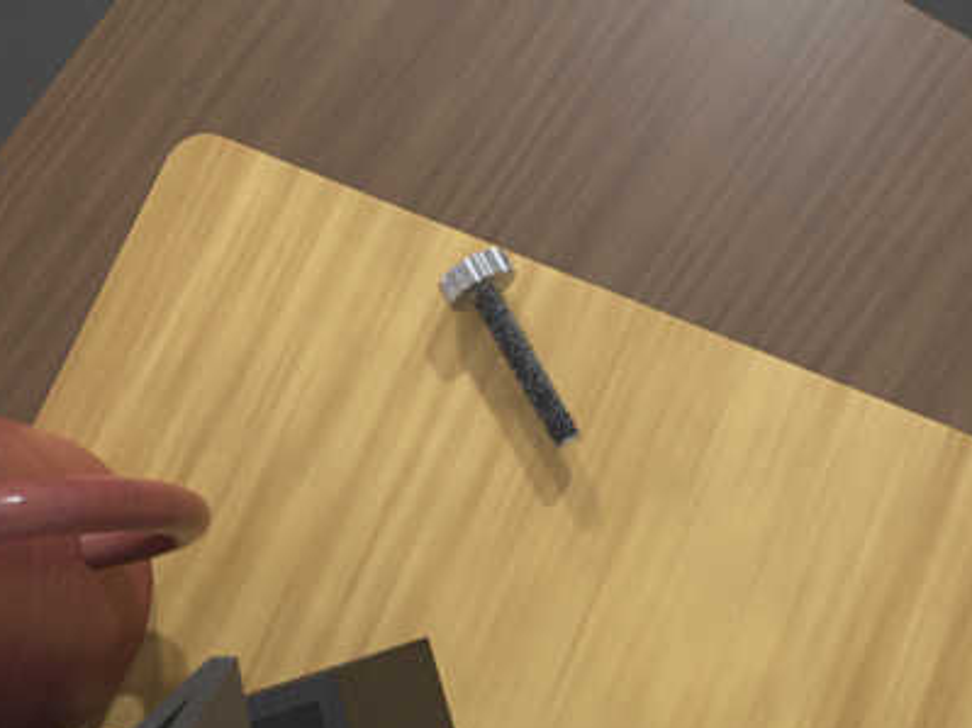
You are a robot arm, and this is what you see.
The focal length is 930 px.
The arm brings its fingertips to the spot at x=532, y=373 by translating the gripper 1.4 centimeters to the left, 0.5 centimeters up and 11.7 centimeters forward.
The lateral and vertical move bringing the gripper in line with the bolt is 2.6 centimeters to the left and 2.3 centimeters up.
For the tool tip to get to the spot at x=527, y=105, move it 1.5 centimeters to the left, 6.5 centimeters up and 16.6 centimeters forward.
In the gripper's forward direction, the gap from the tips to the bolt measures 12.8 centimeters.
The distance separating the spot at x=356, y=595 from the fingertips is 12.8 centimeters.
